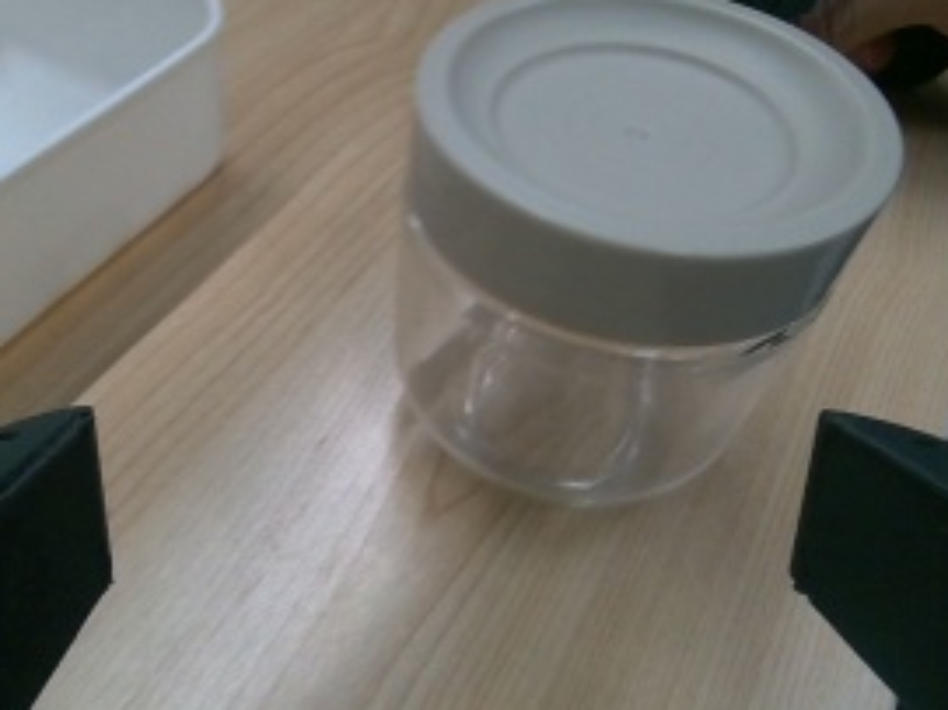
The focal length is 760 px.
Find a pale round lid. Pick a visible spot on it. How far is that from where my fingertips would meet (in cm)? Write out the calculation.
Where the fingertips would meet: at (449, 442), depth: about 11.4 cm
Pale round lid: at (655, 159), depth: about 12.8 cm
Ahead = object depth - fingertip depth = 12.8 - 11.4 = 1.4 cm
Right of the fingertips: about 3.6 cm
Down from the fingertips: about -4.7 cm
Straight-line distance = sqrt(ahead^2 + right^2 + down^2) = sqrt(1.4^2 + 3.6^2 + (-4.7)^2) = 6.1 cm
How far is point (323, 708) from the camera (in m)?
0.151
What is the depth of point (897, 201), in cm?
24.5
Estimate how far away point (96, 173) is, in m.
0.190
